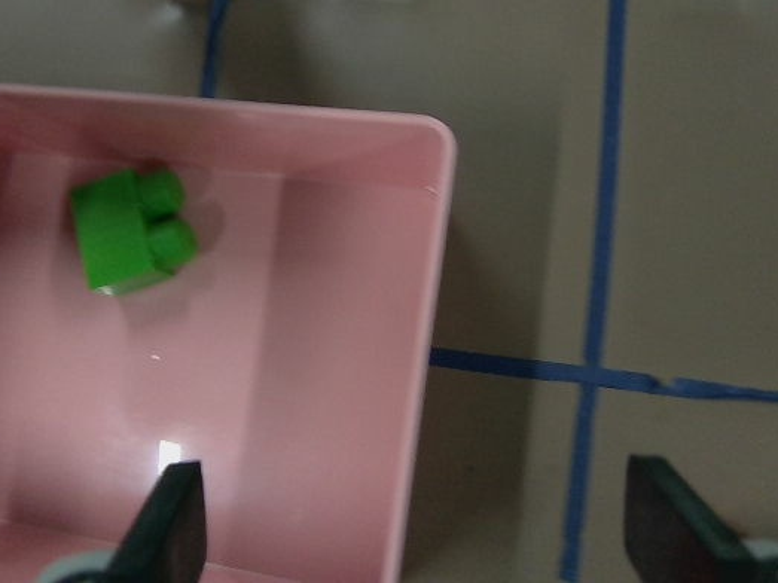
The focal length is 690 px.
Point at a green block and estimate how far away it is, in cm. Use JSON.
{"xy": [130, 234], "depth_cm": 38.5}
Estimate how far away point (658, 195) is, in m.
0.375
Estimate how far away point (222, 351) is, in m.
0.399
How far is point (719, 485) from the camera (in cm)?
34.6
